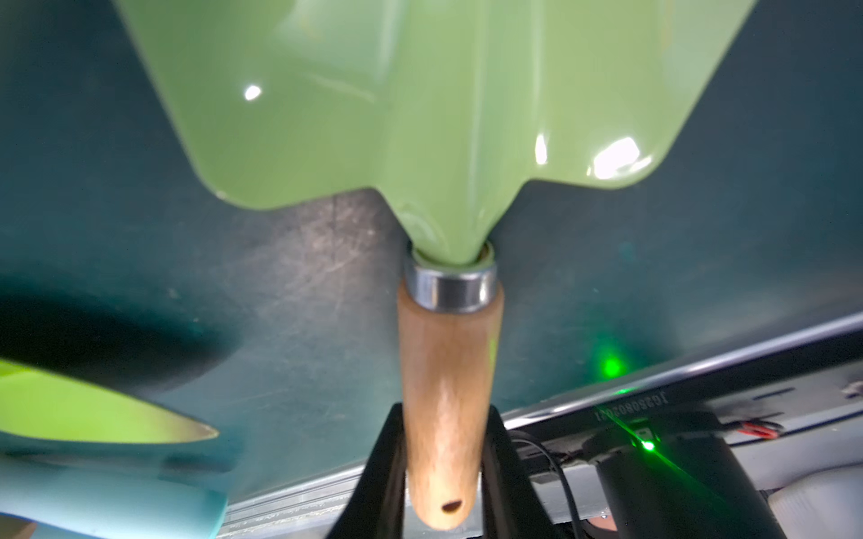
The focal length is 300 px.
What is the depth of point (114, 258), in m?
0.070
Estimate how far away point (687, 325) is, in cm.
11.7
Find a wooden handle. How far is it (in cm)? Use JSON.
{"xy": [456, 388], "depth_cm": 6.6}
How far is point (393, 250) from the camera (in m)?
0.077
